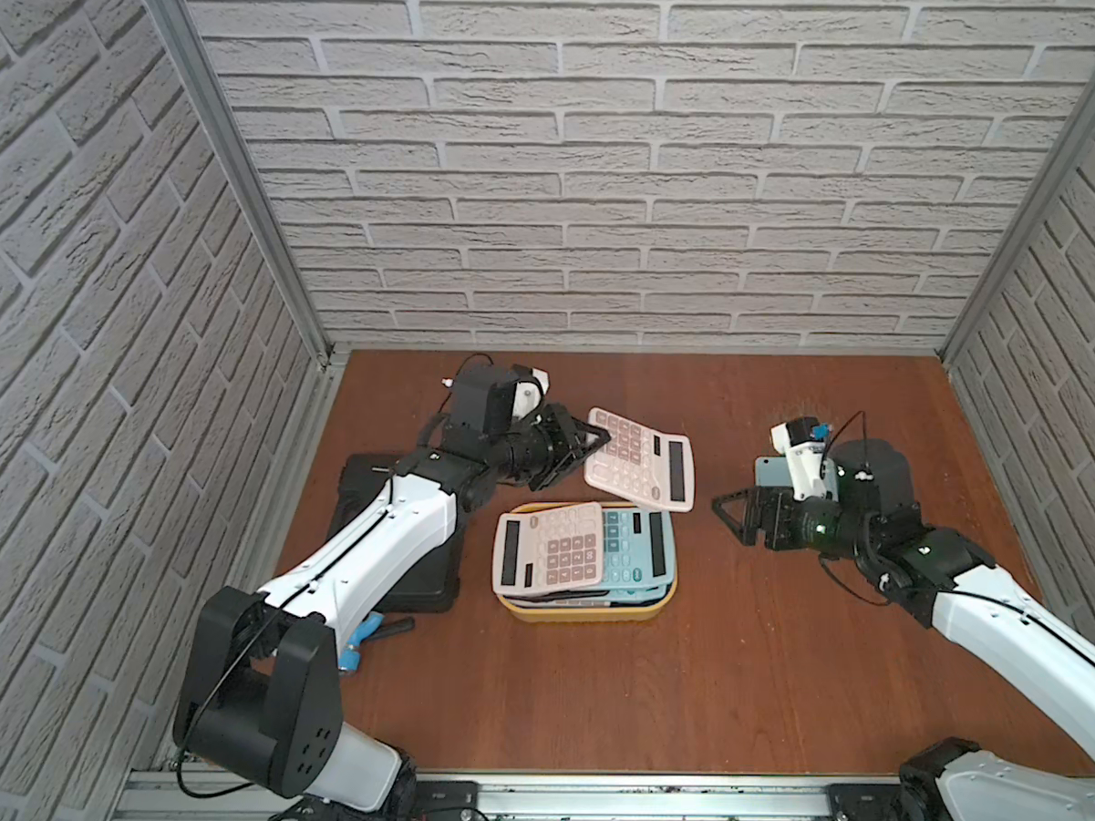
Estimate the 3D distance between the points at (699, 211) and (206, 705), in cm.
90.1
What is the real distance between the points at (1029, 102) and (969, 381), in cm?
49.2
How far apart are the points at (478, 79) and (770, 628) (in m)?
0.844
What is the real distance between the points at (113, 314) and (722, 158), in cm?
80.4
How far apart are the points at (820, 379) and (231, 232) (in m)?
0.988
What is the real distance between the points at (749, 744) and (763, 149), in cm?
81.0
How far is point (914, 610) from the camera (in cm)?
58.9
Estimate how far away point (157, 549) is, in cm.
81.2
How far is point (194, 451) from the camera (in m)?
0.887
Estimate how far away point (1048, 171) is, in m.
0.963
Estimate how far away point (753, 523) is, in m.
0.714
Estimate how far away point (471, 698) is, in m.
0.844
